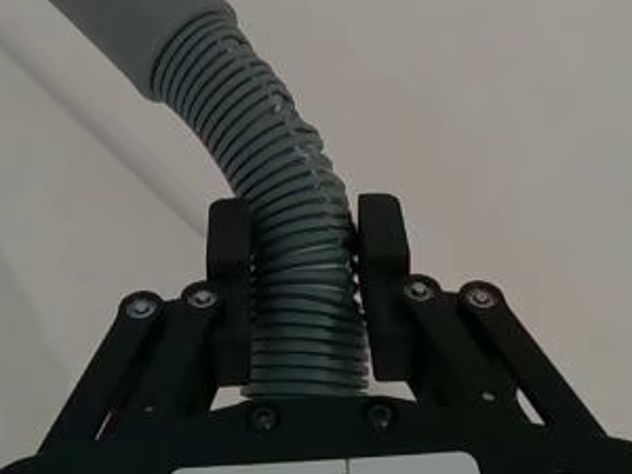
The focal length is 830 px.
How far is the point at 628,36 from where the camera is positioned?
33.7cm

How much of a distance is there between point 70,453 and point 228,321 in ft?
0.130

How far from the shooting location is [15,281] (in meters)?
0.363

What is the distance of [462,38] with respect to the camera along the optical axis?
36.4 centimetres

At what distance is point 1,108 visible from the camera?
430 mm

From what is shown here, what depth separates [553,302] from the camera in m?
0.387

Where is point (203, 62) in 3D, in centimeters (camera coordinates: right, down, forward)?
(-2.3, -3.6, 16.6)

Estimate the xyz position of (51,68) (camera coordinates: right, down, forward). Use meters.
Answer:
(-0.153, -0.097, 0.465)

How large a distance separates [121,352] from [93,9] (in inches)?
2.96

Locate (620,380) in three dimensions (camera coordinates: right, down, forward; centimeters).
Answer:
(13.5, 6.3, 38.6)

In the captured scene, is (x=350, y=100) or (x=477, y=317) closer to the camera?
(x=477, y=317)

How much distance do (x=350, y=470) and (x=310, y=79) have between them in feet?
1.007

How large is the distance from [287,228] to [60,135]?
31.4 centimetres

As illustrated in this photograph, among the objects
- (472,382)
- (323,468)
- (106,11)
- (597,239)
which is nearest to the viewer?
(323,468)

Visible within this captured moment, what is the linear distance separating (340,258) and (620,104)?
8.94 inches

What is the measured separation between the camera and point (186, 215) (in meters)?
0.453

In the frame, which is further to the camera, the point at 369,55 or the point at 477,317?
the point at 369,55

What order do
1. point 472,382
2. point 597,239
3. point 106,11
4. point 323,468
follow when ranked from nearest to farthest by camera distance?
point 323,468 → point 472,382 → point 106,11 → point 597,239

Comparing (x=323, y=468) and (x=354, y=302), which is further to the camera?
(x=354, y=302)

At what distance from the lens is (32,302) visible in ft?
1.184

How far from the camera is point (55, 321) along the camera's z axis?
0.361 metres

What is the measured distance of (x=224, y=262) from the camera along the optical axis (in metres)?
0.153

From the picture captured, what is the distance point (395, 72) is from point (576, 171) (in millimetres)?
92
